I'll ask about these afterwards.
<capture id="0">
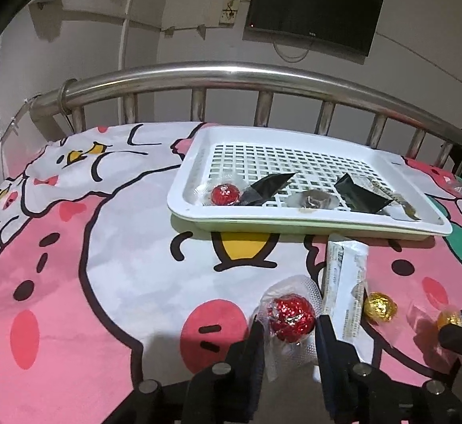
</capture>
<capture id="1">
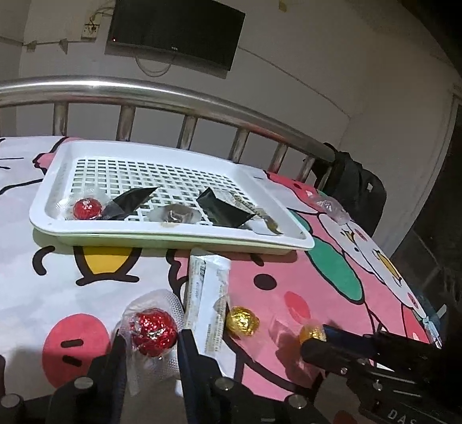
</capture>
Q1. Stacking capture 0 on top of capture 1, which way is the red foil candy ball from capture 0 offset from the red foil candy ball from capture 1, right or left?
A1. right

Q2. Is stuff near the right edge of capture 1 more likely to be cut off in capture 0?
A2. yes

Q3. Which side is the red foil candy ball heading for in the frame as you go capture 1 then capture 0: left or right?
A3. right

